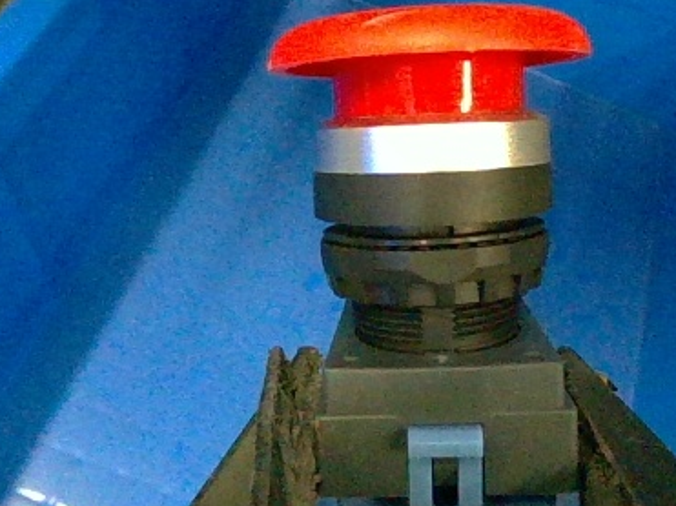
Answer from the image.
The z-distance from the camera to the spot at (228, 319) is 378 mm.
The distance from the camera to the spot at (469, 337) is 87 mm.
Of the spot at (250, 306) and the spot at (334, 55), the more remote from the camera is the spot at (250, 306).
From where the picture was taken, the spot at (383, 108) is about 86 mm away.
Between the spot at (250, 306) and the spot at (534, 272), the distance is 303 mm.
The scene depth at the spot at (574, 33) is 85 mm.
